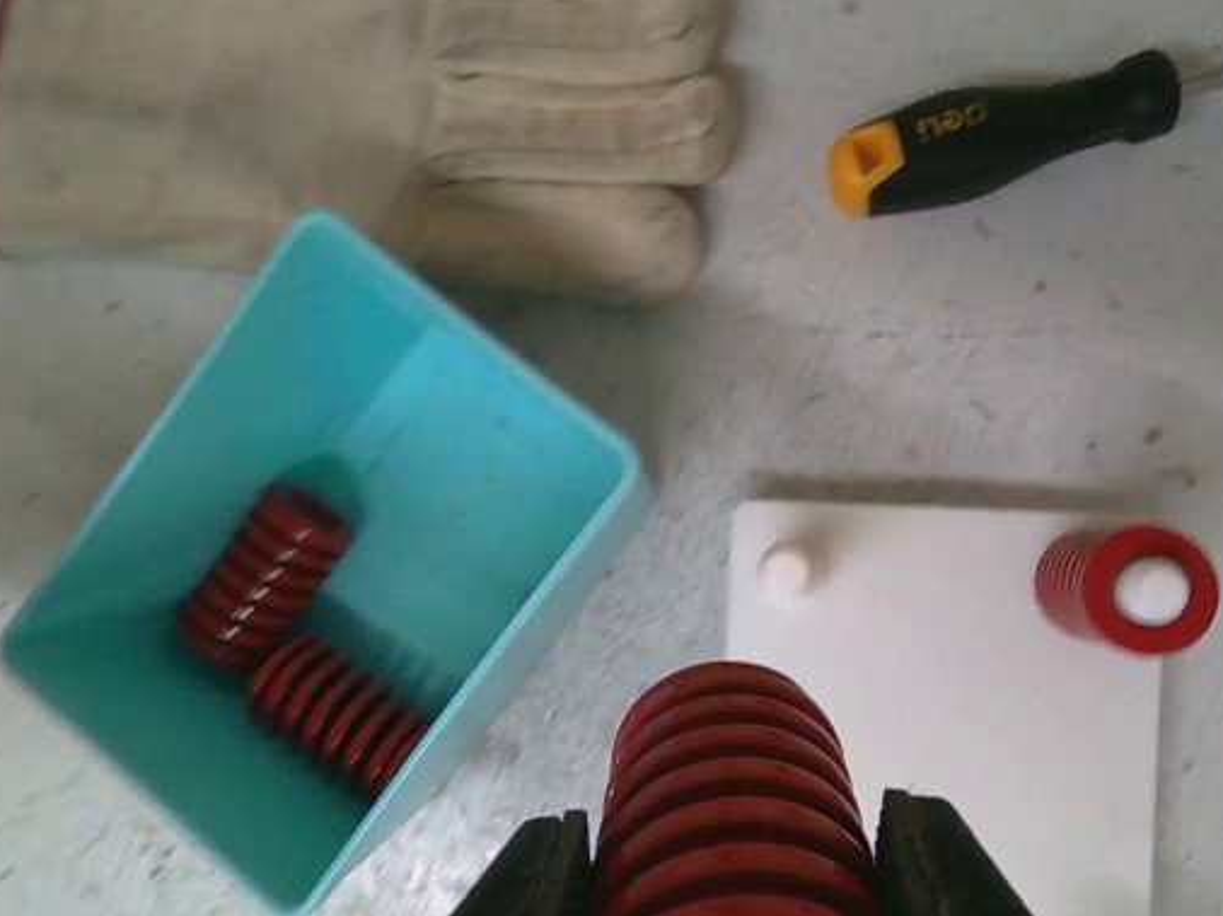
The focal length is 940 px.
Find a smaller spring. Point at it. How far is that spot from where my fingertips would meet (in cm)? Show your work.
Where the fingertips would meet: pixel (720, 852), depth ≈ 9.6 cm
Smaller spring: pixel (313, 694), depth ≈ 27.1 cm
Ahead = object depth - fingertip depth = 27.1 - 9.6 = 17.5 cm
Right of the fingertips ≈ -11.7 cm
Down from the fingertips ≈ 1.5 cm
Total distance = √(ahead² + right² + down²) = √(17.5² + (-11.7)² + 1.5²) = 21.1 cm
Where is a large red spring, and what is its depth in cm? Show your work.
Position in the image: (269, 574)
Opposite edges: (209, 657), (319, 501)
Apparent size = √((319 - 209)² + (657 - 501)²) = 191 px
Physical size ≈ 5.5 cm
Depth = focal length · physical size / apparent size = 940 · 5.5 / 191 = 27.1 cm
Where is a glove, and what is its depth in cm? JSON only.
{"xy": [501, 109], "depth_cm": 27.5}
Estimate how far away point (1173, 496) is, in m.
0.269
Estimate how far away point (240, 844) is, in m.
0.232
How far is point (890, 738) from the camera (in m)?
0.273
